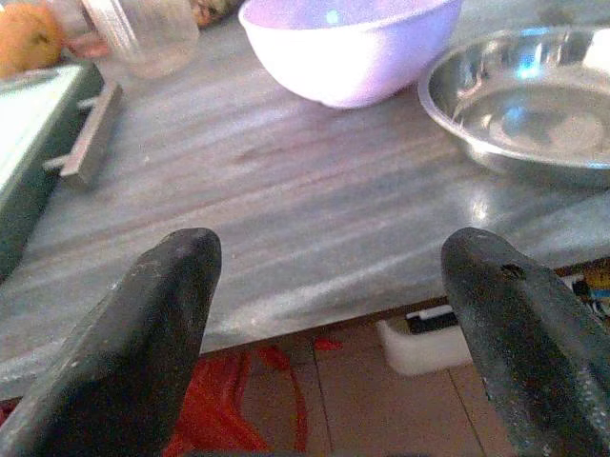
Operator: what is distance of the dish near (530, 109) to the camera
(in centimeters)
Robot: 20.9
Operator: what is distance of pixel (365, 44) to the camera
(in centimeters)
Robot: 18.9
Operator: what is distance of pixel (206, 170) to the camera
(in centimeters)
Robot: 22.9
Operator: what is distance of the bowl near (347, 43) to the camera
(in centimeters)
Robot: 18.8
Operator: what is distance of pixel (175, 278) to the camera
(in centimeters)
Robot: 7.4
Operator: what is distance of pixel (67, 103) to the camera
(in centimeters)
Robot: 29.6
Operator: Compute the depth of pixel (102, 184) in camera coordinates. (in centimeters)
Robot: 24.0
